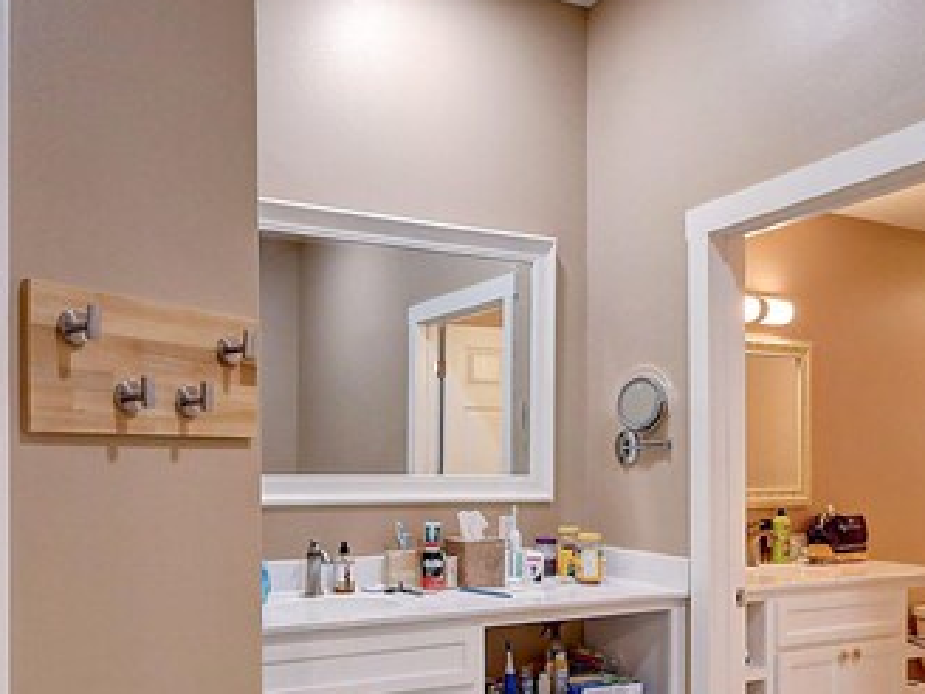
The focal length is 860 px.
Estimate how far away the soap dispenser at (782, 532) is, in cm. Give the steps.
Edges: (782, 507), (782, 563)
Real span ≈ 22.0 cm
Apparent span = 563 − 507 = 56 px
Distance from the camera = focal length × real span ÷ apparent span = 860 × 22.0 ÷ 56 = 337.9 cm
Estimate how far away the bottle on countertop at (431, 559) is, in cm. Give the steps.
Edges: (432, 520), (433, 589)
Real span ≈ 21.3 cm
Apparent span = √((433 − 432)² + (589 − 520)²) = 69 px
Distance from the camera = focal length × real span ÷ apparent span = 860 × 21.3 ÷ 69 = 265.5 cm
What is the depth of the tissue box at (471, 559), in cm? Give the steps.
Edges: (445, 549), (505, 549)
Real span ≈ 18.6 cm
Apparent span = 505 − 445 = 60 px
Distance from the camera = focal length × real span ÷ apparent span = 860 × 18.6 ÷ 60 = 266.6 cm
